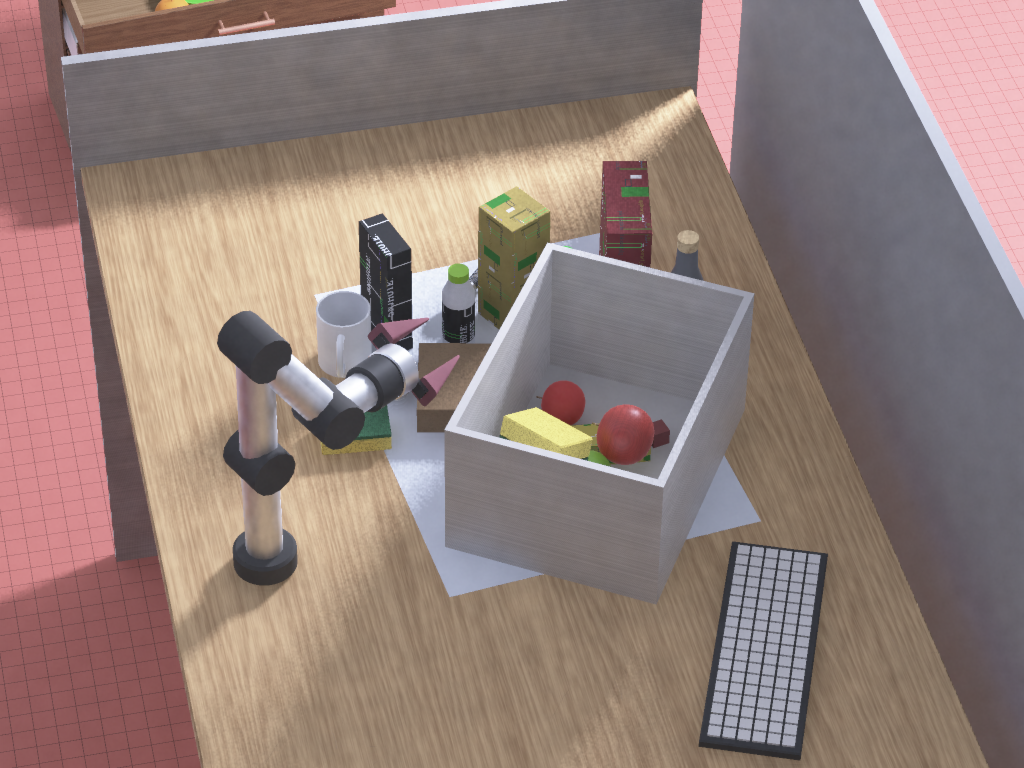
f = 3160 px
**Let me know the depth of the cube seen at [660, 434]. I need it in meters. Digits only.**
4.39

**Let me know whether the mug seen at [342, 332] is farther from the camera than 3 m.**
yes

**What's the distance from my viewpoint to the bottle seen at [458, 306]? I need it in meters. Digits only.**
4.48

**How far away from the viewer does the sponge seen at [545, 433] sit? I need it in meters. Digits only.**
4.16

